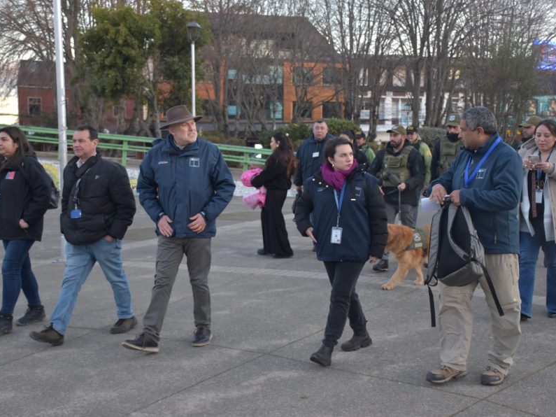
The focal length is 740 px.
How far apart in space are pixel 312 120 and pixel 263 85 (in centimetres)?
1498

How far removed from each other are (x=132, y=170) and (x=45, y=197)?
16684mm

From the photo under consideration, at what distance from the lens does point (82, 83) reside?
29.8 metres

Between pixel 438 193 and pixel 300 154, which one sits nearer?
pixel 438 193

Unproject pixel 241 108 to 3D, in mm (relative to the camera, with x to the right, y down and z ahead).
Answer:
(-2209, -6097, 44777)

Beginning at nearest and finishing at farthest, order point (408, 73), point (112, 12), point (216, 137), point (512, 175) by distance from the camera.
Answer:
1. point (512, 175)
2. point (112, 12)
3. point (216, 137)
4. point (408, 73)

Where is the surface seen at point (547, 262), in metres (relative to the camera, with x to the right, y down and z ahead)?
(2.36, 0.47, 6.40)

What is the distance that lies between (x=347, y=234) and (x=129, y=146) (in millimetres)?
19253

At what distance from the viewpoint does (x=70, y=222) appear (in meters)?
6.02

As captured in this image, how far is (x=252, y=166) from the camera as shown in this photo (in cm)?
2342

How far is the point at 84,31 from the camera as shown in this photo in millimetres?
27643

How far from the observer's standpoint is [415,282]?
783 cm

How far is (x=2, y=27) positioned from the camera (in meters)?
28.5

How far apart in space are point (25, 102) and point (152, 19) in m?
31.1

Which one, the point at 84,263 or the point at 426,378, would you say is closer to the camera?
the point at 426,378

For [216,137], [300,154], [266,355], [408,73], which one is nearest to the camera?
[266,355]

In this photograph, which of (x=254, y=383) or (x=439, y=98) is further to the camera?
(x=439, y=98)

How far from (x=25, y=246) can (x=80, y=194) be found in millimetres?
811

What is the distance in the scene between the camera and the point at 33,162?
650 centimetres

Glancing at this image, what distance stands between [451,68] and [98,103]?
649 inches

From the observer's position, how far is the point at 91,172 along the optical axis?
6037 mm

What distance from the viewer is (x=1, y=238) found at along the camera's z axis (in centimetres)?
636

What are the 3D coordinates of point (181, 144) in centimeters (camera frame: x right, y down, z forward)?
(-74, -49, 565)
